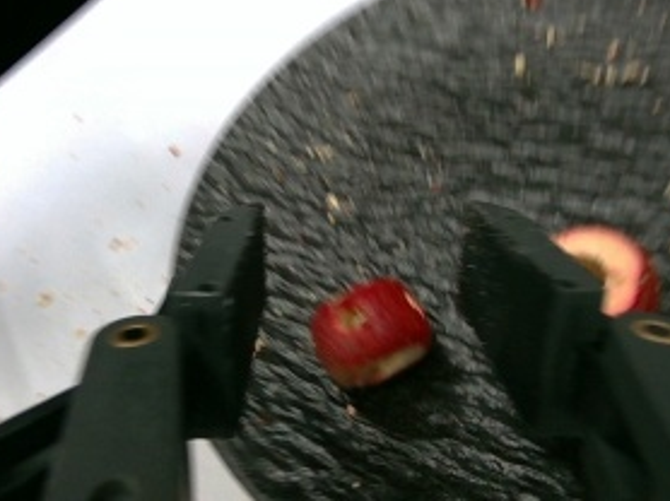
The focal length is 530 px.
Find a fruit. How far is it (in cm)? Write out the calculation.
Location: (369, 326)
Edges: (319, 360), (421, 305)
Apparent size = sqrt((421 - 319)**2 + (360 - 305)**2) = 116 px
True size ~ 3.0 cm
Distance from the camera = focal length * true size / apparent size = 530 * 3.0 / 116 = 13.7 cm
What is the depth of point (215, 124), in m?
0.260
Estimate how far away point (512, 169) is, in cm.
15.8
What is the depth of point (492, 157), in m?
0.164
